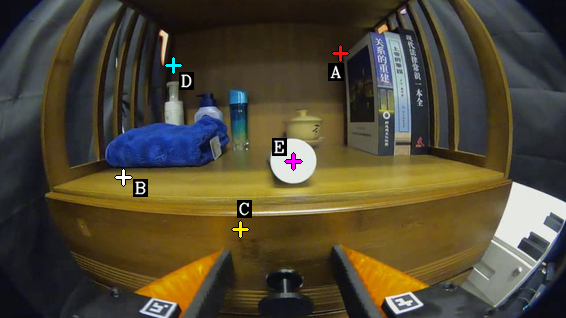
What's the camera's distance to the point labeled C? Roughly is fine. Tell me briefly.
The depth is 141 millimetres.
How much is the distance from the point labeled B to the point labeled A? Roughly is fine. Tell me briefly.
Just about 561 millimetres.
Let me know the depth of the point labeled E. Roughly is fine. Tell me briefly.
Roughly 178 millimetres from the viewpoint.
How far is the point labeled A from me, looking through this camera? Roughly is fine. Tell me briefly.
Close to 489 millimetres.
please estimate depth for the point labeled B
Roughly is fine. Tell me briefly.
It's about 211 millimetres away.
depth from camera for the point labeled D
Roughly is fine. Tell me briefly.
It's 471 millimetres away.
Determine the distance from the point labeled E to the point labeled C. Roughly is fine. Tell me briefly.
I get 76 millimetres.
